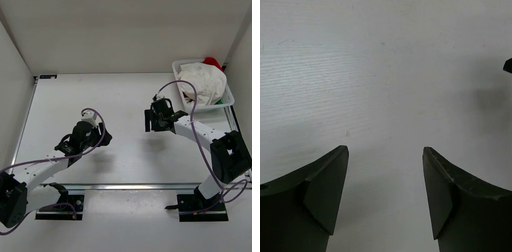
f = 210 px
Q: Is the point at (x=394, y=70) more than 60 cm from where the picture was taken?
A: no
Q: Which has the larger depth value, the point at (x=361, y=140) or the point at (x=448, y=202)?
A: the point at (x=361, y=140)
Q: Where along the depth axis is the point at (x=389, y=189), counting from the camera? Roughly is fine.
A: 25 cm
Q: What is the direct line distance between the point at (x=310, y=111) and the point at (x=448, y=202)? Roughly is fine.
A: 18 cm
